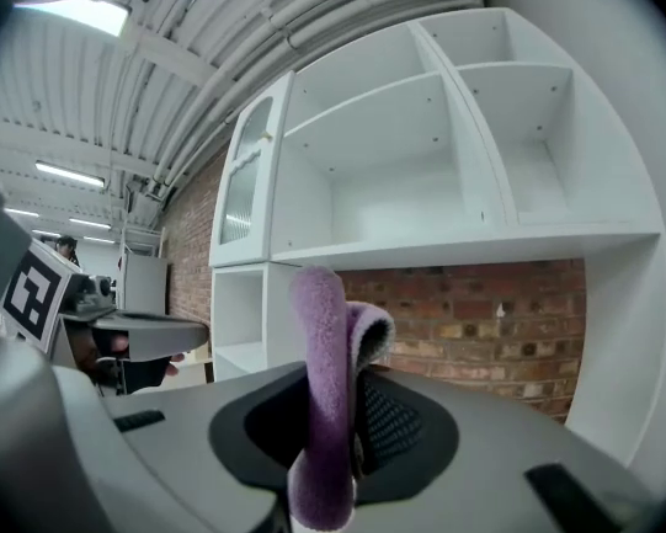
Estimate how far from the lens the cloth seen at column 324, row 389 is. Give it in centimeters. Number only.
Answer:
8
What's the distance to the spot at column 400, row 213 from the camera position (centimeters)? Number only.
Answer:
49
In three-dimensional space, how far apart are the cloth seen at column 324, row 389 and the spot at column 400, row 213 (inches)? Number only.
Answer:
20
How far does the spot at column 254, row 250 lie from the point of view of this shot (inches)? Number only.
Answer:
15
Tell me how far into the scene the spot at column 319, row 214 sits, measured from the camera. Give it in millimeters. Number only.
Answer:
548
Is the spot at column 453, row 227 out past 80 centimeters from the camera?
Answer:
No.
